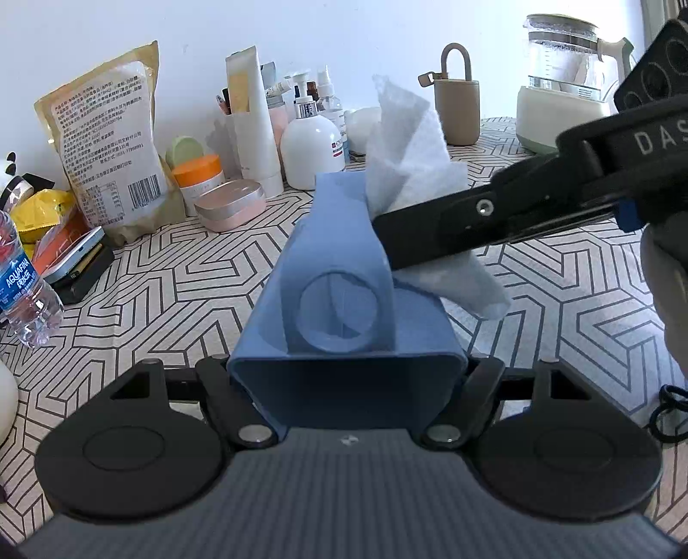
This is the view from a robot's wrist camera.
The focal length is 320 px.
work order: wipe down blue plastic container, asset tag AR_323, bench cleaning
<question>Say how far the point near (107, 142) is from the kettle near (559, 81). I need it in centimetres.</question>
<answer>about 59.2 cm</answer>
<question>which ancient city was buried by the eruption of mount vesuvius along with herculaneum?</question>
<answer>pompeii</answer>
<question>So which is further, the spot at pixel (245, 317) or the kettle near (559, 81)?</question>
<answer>the kettle near (559, 81)</answer>
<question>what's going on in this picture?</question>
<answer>a gripper holds a blue plastic piece while a black arm brings a white tissue to it, over a patterned tabletop with bottles, jars and a kettle at the back.</answer>
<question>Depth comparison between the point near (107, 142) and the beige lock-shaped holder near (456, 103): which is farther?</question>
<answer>the beige lock-shaped holder</answer>
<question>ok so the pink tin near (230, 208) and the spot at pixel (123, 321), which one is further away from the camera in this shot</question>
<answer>the pink tin near (230, 208)</answer>
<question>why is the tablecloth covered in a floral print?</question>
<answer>it isn't floral, it has a geometric line pattern.</answer>
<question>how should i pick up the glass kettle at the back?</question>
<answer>by its handle, keeping it upright</answer>
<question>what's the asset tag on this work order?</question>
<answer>AR_323</answer>
